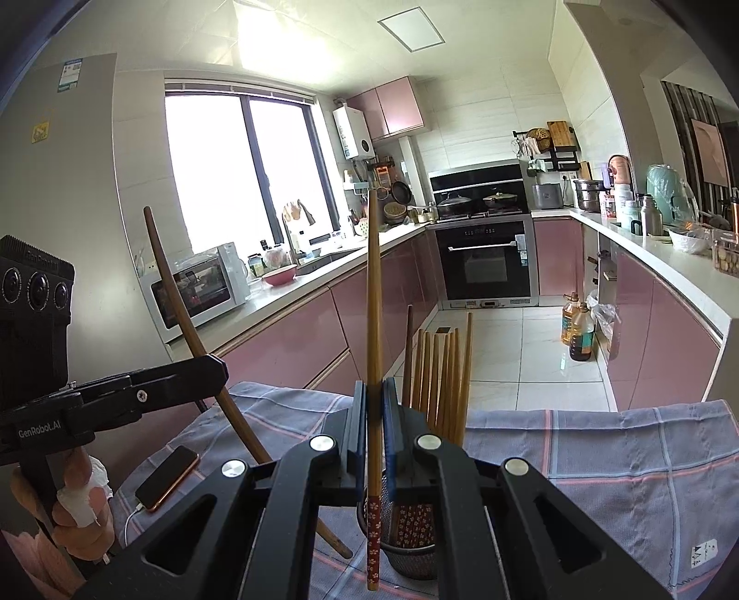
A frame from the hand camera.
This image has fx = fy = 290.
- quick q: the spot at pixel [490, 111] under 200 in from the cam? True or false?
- True
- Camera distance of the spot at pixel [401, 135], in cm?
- It's roughly 237.0 cm from the lens.
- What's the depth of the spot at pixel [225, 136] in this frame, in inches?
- The camera is 54.7 in from the spot at pixel [225, 136].
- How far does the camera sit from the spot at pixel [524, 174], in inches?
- 81.3 in.
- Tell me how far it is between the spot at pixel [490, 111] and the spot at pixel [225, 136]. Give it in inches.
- It's about 90.6 in.
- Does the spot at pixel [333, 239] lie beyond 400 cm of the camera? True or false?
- False
